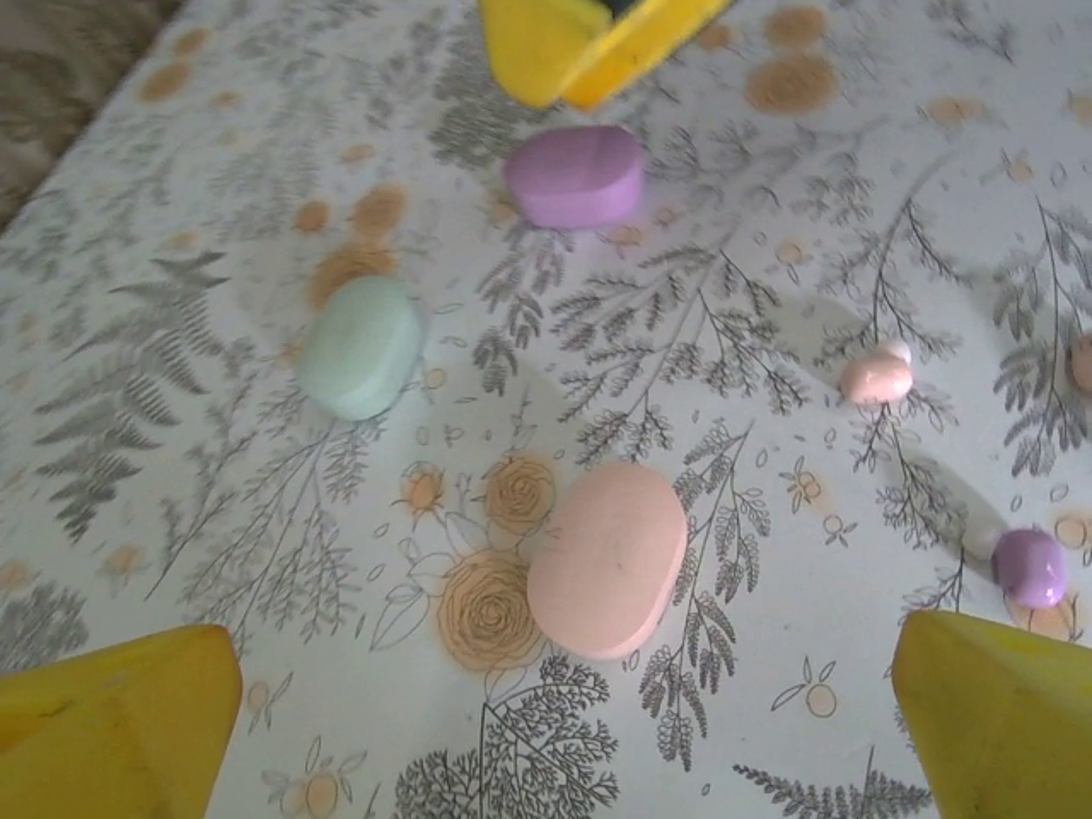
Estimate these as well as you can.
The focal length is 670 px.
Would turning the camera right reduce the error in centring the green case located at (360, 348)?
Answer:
no
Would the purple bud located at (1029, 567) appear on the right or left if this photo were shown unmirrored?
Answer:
right
